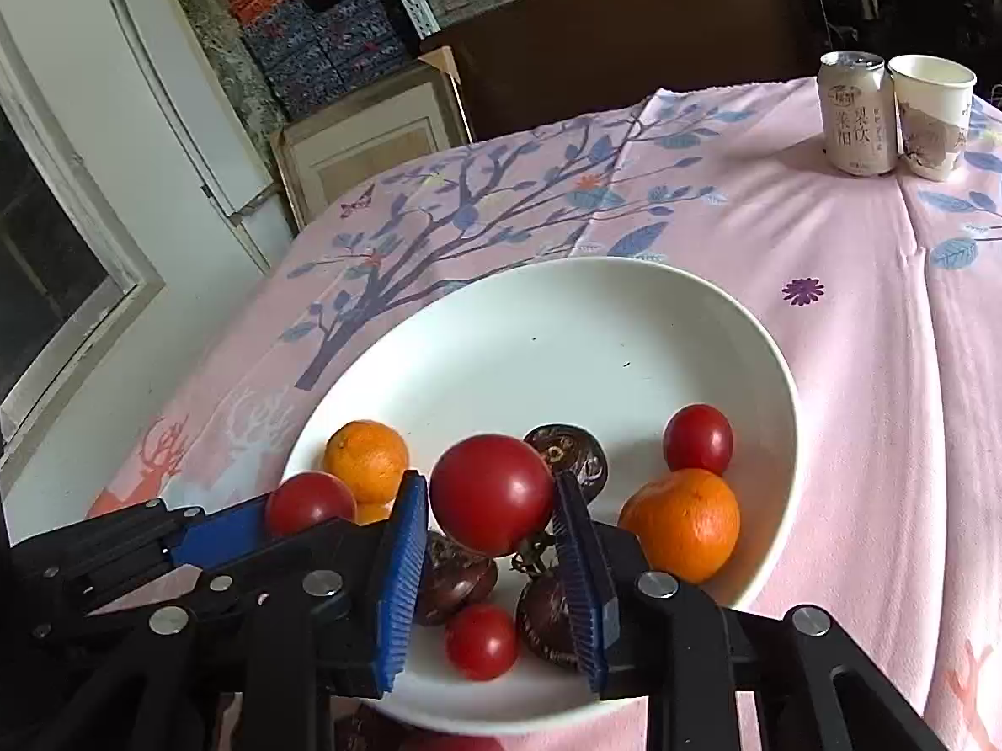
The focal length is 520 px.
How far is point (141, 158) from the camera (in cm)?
111.0
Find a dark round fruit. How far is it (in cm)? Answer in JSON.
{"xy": [572, 449], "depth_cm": 21.3}
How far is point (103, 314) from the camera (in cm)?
112.5
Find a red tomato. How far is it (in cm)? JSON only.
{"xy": [487, 487], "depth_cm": 11.1}
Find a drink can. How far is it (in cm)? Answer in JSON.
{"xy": [857, 103], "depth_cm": 27.2}
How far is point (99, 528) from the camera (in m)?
0.150
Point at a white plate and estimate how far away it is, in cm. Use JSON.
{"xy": [604, 346], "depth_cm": 28.4}
